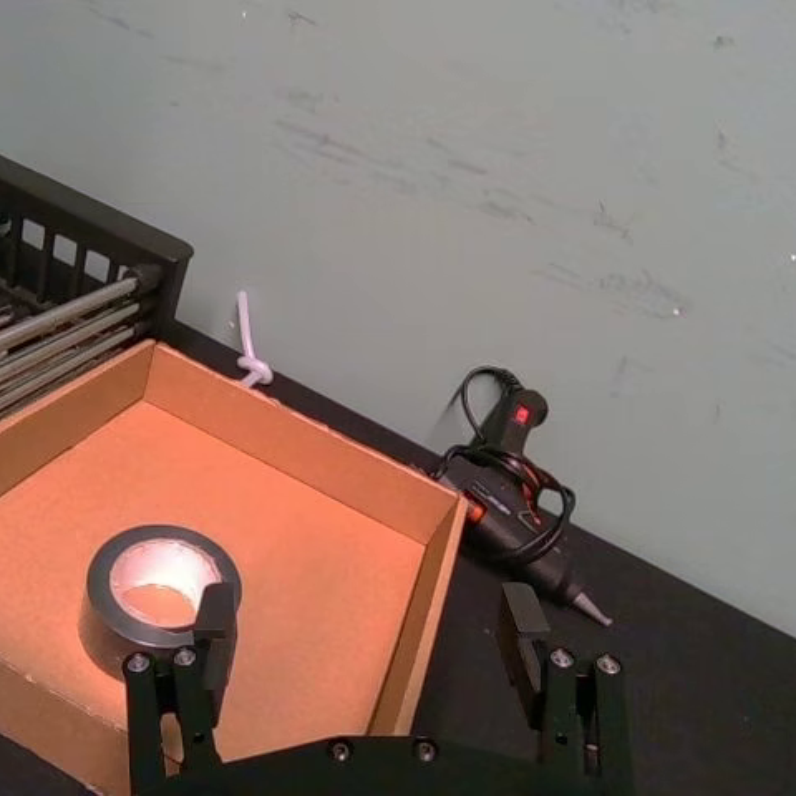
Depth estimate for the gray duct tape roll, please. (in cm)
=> 27.8
